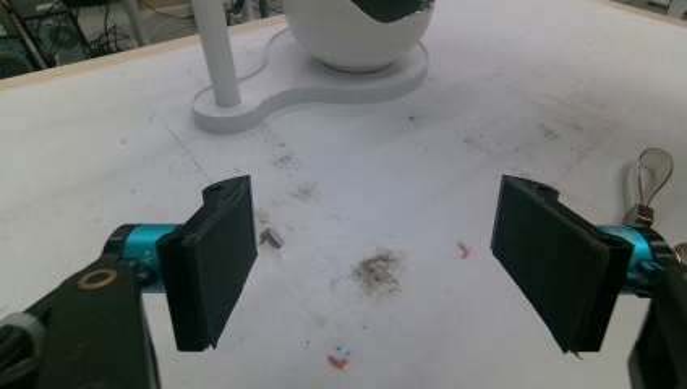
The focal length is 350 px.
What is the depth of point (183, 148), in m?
0.270
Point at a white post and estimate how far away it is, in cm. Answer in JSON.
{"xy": [226, 76], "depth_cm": 27.4}
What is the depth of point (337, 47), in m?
0.297
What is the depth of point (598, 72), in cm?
38.9
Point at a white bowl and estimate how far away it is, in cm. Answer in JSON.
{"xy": [354, 42], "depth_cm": 29.0}
